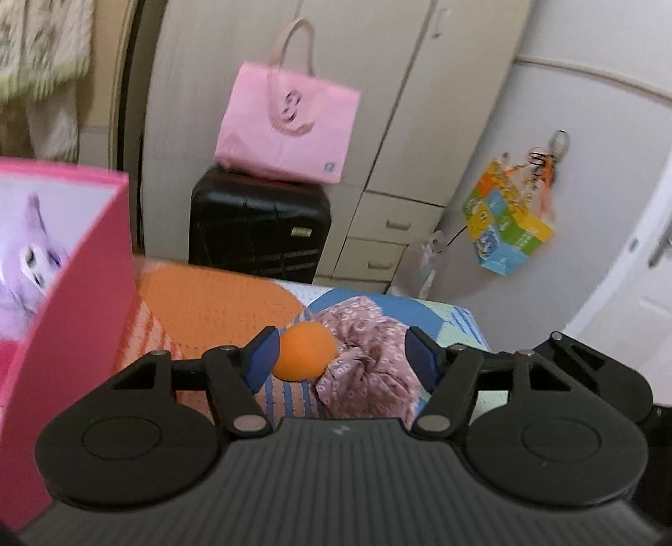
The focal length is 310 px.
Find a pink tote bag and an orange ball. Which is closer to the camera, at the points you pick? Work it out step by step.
Pink tote bag: at (288, 124), depth ≈ 68.0 cm
Orange ball: at (306, 344), depth ≈ 19.4 cm
Depths: 19.4 < 68.0
Closer: orange ball
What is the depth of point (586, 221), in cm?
54.7
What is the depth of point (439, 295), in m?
1.079
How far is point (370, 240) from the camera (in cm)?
110.8
